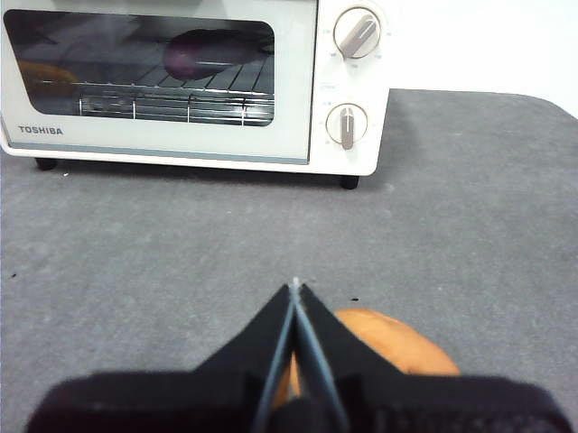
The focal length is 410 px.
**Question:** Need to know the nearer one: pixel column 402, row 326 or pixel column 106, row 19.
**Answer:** Pixel column 402, row 326

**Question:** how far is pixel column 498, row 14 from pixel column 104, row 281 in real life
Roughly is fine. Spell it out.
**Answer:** Sixty-nine centimetres

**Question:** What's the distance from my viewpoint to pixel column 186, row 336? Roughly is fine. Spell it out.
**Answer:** Twenty-six centimetres

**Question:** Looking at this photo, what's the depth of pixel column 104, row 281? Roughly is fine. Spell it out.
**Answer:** Thirty centimetres

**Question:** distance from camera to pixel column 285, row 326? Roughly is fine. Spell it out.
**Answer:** Ten centimetres

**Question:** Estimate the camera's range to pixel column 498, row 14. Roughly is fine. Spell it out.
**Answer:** Sixty-five centimetres

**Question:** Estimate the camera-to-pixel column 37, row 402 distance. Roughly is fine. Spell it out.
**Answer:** Twenty-two centimetres

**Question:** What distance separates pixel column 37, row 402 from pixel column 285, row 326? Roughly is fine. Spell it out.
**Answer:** Nineteen centimetres

